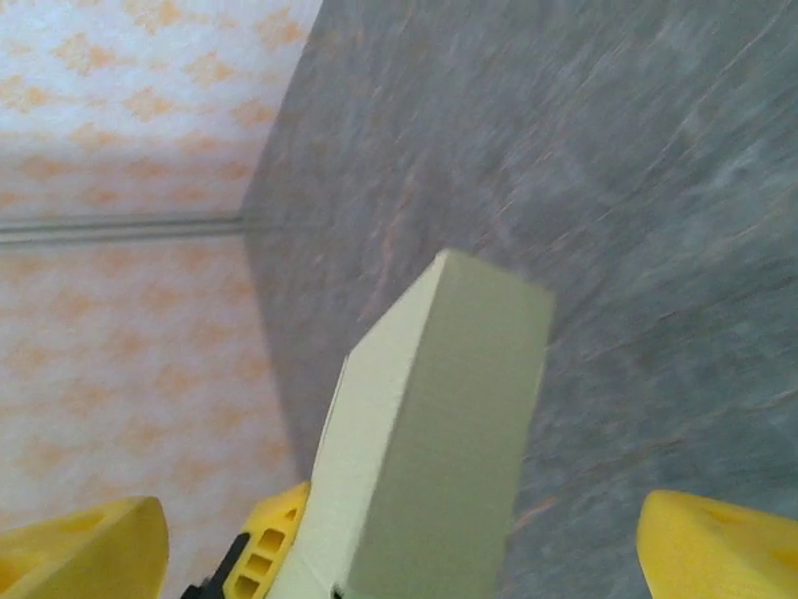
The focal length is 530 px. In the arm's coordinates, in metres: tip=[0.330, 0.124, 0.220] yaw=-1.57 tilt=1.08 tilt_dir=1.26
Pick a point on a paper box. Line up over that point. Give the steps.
Paper box: pixel (394, 559)
Spot straight below the gripper: right of the picture
Gap right in the picture ≈ -0.029 m
Gap up in the picture ≈ -0.031 m
Picture right, in the arm's axes = (cos(yaw), sin(yaw)) = (cos(-1.57), sin(-1.57)) = (0.001, -1.000)
Picture up, in the arm's axes = (-sin(yaw), cos(yaw)) = (1.000, 0.001)
Move = gap right × picture right + gap up × picture up = -0.029 × (0.001, -1.000) + (-0.031) × (1.000, 0.001) = (-0.031, 0.029) m
Goal = tip + move = (0.330, 0.124) + (-0.031, 0.029) = (0.299, 0.153) m
Distance to move = √((-0.031)² + 0.029²) = 0.042 m
Lined up before moving (within 0.02 m)? 0.042 ≥ 0.02, so no
